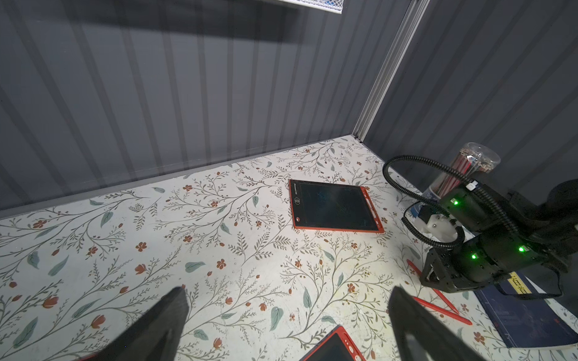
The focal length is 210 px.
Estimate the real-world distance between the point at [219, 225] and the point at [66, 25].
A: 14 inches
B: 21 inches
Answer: A: 14 inches
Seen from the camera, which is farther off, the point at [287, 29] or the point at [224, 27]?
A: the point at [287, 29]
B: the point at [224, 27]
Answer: A: the point at [287, 29]
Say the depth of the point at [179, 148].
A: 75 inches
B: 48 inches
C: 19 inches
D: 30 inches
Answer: C: 19 inches
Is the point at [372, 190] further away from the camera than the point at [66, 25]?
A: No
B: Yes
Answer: B: Yes
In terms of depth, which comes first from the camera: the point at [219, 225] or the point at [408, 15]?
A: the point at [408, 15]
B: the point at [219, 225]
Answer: B: the point at [219, 225]
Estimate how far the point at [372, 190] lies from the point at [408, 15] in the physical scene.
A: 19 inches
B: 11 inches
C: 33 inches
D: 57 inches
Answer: A: 19 inches
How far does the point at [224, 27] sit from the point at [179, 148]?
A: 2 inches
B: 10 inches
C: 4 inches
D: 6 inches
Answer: B: 10 inches
